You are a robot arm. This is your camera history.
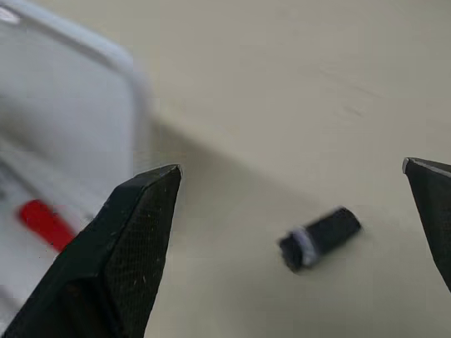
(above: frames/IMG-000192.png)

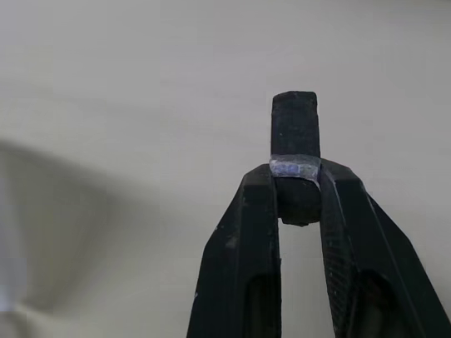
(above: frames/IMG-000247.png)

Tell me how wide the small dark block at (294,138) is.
0.014 meters
